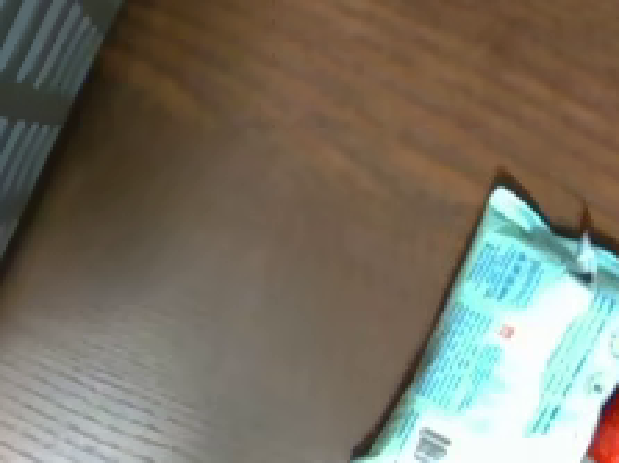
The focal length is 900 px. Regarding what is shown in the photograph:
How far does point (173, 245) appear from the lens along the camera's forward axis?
14.59 inches

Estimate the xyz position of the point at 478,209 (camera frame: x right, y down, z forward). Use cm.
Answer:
(6.8, -0.9, 37.3)

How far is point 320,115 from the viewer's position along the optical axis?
370mm

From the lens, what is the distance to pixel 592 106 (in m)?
0.372

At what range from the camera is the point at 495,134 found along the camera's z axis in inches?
14.65

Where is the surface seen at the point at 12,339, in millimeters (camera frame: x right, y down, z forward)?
(-125, 45, 371)

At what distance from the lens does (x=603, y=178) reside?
1.226ft

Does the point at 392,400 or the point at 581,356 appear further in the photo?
the point at 392,400

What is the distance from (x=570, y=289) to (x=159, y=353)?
0.166 metres

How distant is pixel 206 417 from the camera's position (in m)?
0.374

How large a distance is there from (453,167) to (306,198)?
0.061 m

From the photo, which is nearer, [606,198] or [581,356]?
[581,356]

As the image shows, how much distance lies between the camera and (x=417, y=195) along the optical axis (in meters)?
0.372

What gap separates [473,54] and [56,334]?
0.206m

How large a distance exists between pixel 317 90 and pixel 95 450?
0.579 feet

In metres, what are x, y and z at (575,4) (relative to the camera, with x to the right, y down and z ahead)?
(0.106, -0.091, 0.371)

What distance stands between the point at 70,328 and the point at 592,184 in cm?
22.3

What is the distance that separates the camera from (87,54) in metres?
0.304

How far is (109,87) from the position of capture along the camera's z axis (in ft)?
1.205

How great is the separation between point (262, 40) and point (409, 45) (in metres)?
0.059
